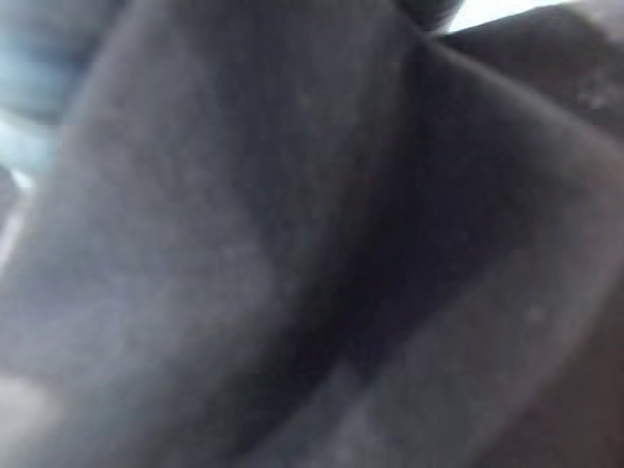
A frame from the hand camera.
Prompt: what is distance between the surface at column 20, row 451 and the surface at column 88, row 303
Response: Looks like 39 millimeters.

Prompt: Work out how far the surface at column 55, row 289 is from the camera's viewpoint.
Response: About 67 millimeters.

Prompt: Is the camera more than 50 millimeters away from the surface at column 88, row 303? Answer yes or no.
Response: yes

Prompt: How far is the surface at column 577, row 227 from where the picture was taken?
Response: Its depth is about 72 millimeters.

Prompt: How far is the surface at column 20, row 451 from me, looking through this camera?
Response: 70 millimeters, roughly.

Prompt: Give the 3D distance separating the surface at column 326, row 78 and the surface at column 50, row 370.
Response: Straight line: 92 millimeters.

